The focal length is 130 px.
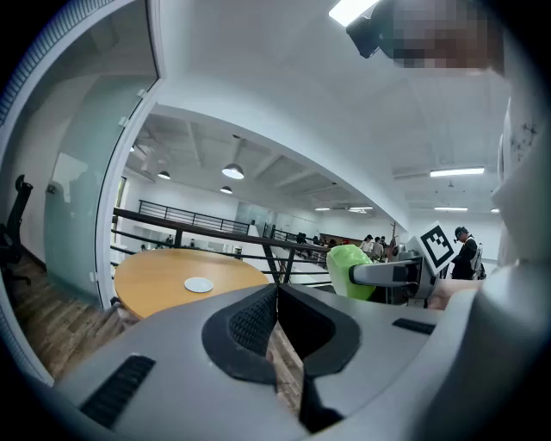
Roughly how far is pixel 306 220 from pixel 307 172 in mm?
3384

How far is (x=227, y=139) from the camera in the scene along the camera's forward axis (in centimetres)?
379.7

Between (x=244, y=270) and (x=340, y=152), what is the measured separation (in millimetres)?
2450

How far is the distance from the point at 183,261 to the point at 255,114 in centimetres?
178.1

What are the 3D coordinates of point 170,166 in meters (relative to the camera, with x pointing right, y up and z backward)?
(-5.260, 2.609, -5.108)

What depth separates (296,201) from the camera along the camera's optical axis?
733.5cm

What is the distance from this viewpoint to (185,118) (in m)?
1.124

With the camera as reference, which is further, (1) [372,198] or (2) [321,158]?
(1) [372,198]

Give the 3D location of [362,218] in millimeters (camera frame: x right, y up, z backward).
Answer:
(4455, 48, -5975)

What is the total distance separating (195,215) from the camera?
19.300 feet

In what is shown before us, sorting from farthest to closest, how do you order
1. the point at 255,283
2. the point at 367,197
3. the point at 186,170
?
the point at 186,170, the point at 367,197, the point at 255,283

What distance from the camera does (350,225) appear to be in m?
6.311

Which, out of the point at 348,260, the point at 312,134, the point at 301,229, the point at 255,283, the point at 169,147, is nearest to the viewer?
the point at 348,260

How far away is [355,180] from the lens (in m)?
2.258

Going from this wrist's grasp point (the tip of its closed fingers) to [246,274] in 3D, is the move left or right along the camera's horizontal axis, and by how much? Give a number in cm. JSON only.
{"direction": "left", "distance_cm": 23.8}

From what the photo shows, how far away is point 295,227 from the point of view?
288.21 inches

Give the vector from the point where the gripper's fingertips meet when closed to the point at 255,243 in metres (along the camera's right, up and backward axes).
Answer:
(-0.252, -0.225, -1.363)

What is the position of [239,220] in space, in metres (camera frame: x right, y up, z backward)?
(-1.969, -0.089, -6.826)

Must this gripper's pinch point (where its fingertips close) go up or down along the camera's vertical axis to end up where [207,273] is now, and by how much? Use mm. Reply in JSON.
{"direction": "down", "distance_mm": 312}

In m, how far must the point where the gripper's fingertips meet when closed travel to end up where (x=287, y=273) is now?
1.734

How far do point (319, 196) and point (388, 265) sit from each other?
7.062m

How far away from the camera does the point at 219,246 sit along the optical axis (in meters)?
5.835

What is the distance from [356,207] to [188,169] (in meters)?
8.678

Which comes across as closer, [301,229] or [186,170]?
[186,170]

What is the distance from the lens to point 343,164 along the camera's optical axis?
2.104 meters

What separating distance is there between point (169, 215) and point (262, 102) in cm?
654.4

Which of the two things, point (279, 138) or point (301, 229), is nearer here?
point (279, 138)
